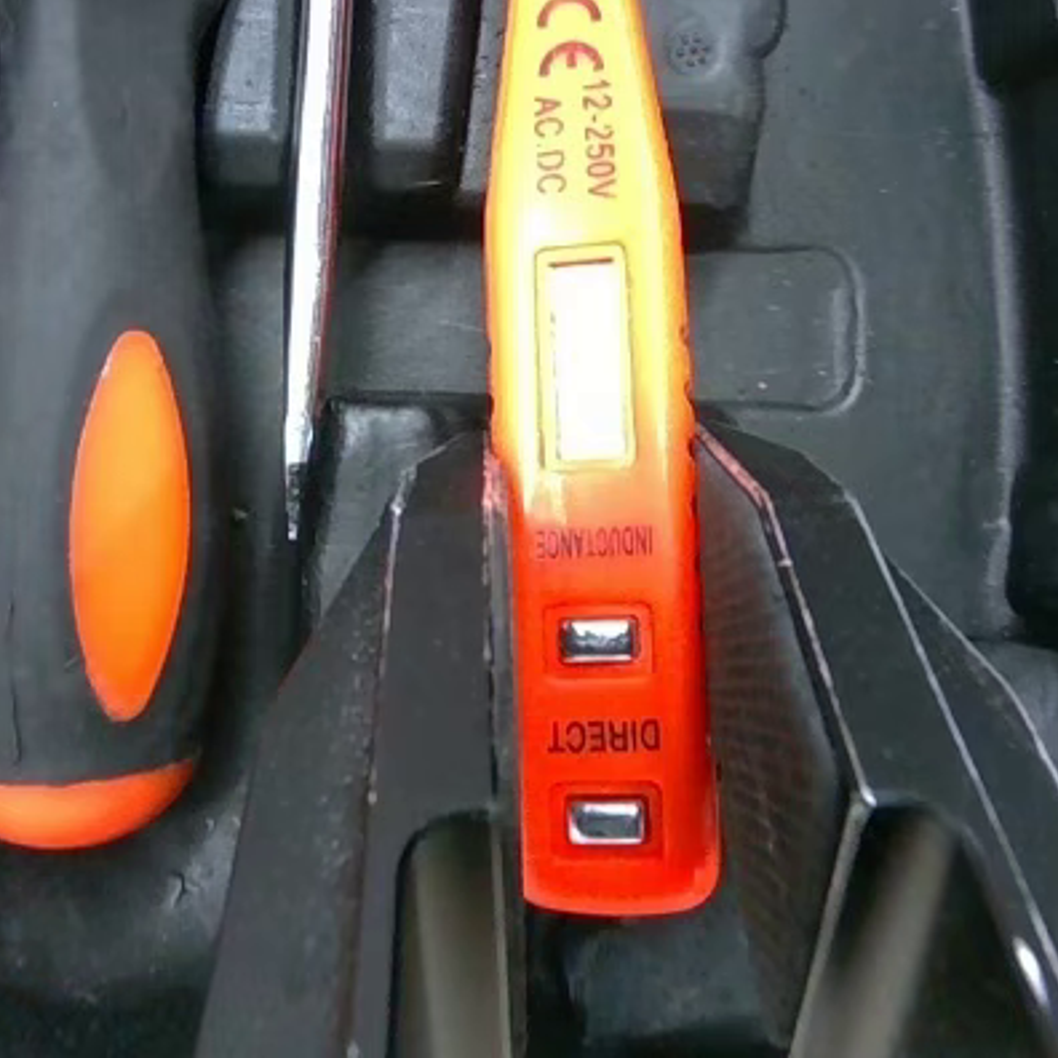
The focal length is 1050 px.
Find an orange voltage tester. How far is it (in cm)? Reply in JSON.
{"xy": [583, 241], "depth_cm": 9.4}
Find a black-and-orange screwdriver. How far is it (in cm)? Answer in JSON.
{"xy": [73, 484], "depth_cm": 9.0}
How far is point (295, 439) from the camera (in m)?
0.100
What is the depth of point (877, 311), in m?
0.123
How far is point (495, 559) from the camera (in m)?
0.074
